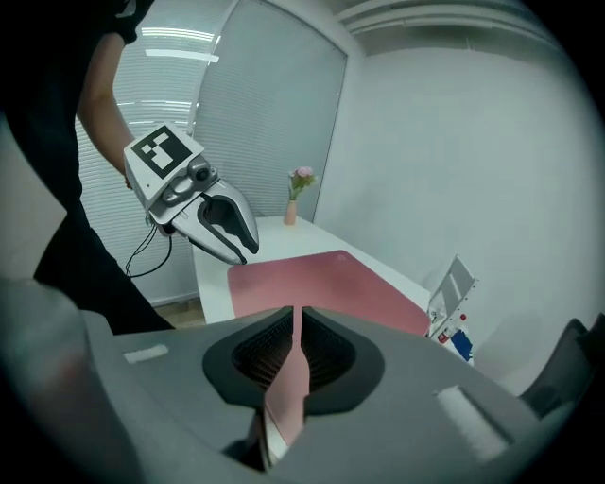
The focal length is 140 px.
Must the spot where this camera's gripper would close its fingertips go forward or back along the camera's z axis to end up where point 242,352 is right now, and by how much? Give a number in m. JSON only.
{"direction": "back", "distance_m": 0.056}

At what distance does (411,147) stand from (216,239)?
130.9 centimetres

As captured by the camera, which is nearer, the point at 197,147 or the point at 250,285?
the point at 197,147

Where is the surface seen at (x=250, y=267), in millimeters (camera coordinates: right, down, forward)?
(-144, 77, 376)

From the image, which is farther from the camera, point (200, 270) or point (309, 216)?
point (309, 216)

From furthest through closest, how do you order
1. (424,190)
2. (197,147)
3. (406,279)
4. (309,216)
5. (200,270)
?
(309,216) > (424,190) > (406,279) > (200,270) > (197,147)

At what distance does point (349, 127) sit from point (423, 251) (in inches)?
47.49

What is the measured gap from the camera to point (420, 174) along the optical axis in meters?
0.807

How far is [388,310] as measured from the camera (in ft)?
1.016

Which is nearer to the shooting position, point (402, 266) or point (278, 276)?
point (278, 276)

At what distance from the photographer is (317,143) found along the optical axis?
1006 mm

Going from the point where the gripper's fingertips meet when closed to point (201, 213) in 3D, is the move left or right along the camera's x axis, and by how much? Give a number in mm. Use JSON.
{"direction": "left", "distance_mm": 115}

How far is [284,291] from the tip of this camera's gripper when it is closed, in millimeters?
228

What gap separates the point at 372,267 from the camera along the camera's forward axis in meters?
0.497

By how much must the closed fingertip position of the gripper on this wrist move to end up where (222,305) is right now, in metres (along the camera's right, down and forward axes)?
(-0.154, 0.080, 0.140)

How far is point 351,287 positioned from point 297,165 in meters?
0.953

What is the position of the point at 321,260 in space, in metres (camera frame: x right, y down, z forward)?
(0.064, 0.071, 0.475)

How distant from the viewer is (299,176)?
0.631 m

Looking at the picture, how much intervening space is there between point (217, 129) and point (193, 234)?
841 mm

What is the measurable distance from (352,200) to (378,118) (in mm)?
745

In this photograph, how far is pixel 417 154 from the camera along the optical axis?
2.569 feet

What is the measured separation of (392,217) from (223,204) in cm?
115.8

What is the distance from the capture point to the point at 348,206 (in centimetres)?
118.5

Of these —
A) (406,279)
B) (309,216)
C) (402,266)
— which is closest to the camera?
(406,279)

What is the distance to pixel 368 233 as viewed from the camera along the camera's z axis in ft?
3.709

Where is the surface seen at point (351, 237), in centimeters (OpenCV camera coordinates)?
(42.8, -1.5, 122.2)

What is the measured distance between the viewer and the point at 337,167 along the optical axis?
1.166 meters
